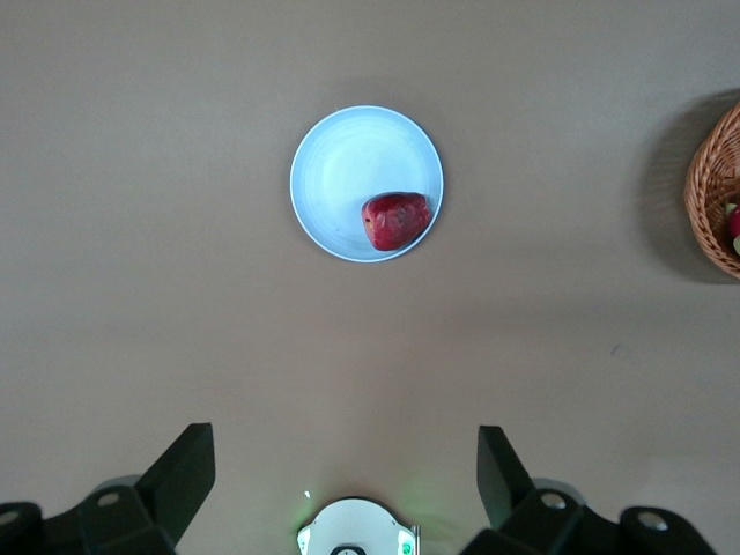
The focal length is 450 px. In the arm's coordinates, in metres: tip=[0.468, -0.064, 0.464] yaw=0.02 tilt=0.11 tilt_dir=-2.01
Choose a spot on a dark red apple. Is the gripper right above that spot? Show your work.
Dark red apple: pixel (394, 216)
Spot straight below the gripper: (382, 264)
Error right in the picture ≈ 0.018 m
Error up in the picture ≈ 0.067 m
Picture right, in the arm's axes = (cos(yaw), sin(yaw)) = (cos(0.02), sin(0.02)) = (1.000, 0.020)
Picture up, in the arm's axes = (-sin(yaw), cos(yaw)) = (-0.020, 1.000)
Move = error right · picture right + error up · picture up = 0.018 · (1.000, 0.020) + 0.067 · (-0.020, 1.000) = (0.017, 0.067) m
Goal = tip + move = (0.468, -0.064) + (0.017, 0.067) = (0.485, 0.003) m
Distance to move = √(0.017² + 0.067²) = 0.069 m
Lined up (within 0.02 m)? 0.069 ≥ 0.02, so no
